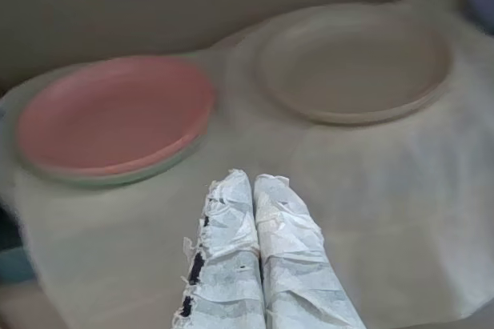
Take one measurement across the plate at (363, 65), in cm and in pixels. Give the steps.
Physical size ≈ 19.9 cm
Edge pixels: (258, 65), (451, 65)
Size in the image = 451 - 258 = 193 px
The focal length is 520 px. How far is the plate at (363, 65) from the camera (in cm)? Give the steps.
Distance from the camera = focal length × physical size / size in the image = 520 × 19.9 / 193 = 53.6 cm
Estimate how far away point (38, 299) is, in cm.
47.5
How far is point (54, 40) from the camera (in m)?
0.669
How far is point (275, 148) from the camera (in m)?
0.493
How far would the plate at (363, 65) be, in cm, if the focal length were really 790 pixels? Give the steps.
Distance from the camera = focal length × physical size / size in the image = 790 × 19.9 / 193 = 81.5 cm
